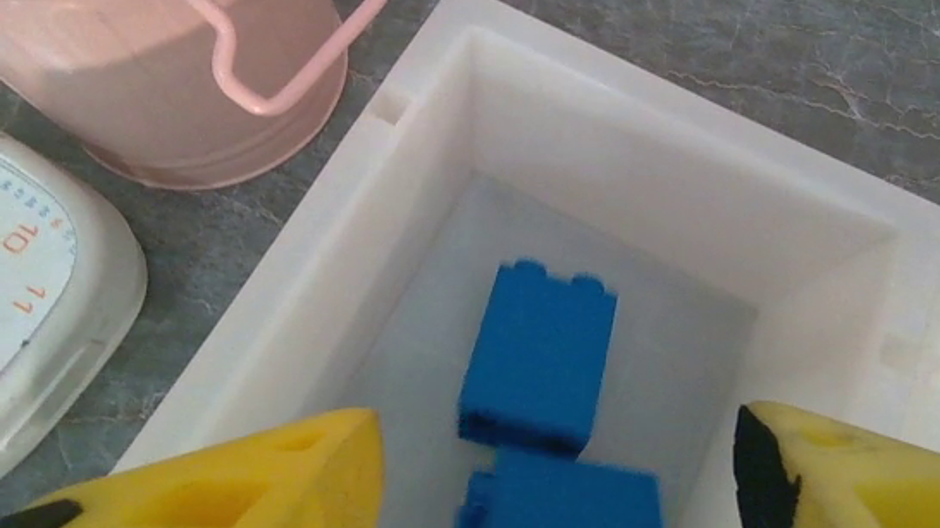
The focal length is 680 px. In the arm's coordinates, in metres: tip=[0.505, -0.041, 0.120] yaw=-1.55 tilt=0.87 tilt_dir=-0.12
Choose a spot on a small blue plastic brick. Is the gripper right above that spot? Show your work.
Small blue plastic brick: at (529, 394)
Where the gripper would land: (511, 457)
Gap right in the picture ≈ 0.004 m
Gap up in the picture ≈ 0.014 m
Picture right, in the arm's axes = (cos(yaw), sin(yaw)) = (cos(-1.55), sin(-1.55)) = (0.021, -1.000)
Picture up, in the arm's axes = (-sin(yaw), cos(yaw)) = (1.000, 0.021)
Move = gap right · picture right + gap up · picture up = 0.004 · (0.021, -1.000) + 0.014 · (1.000, 0.021) = (0.014, -0.004) m
Goal = tip + move = (0.505, -0.041) + (0.014, -0.004) = (0.519, -0.045) m
Distance to move = √(0.014² + (-0.004)²) = 0.015 m
Lined up (within 0.02 m)? 0.015 < 0.02, so yes
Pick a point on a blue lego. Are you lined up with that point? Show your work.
Blue lego: at (519, 520)
Where the gripper would land: (511, 457)
Gap right in the picture ≈ 0.001 m
Gap up in the picture ≈ -0.013 m
Picture right, in the arm's axes = (cos(yaw), sin(yaw)) = (cos(-1.55), sin(-1.55)) = (0.021, -1.000)
Picture up, in the arm's axes = (-sin(yaw), cos(yaw)) = (1.000, 0.021)
Move = gap right · picture right + gap up · picture up = 0.001 · (0.021, -1.000) + (-0.013) · (1.000, 0.021) = (-0.013, -0.001) m
Goal = tip + move = (0.505, -0.041) + (-0.013, -0.001) = (0.492, -0.042) m
Distance to move = √((-0.013)² + (-0.001)²) = 0.013 m
Lined up (within 0.02 m)? 0.013 < 0.02, so yes
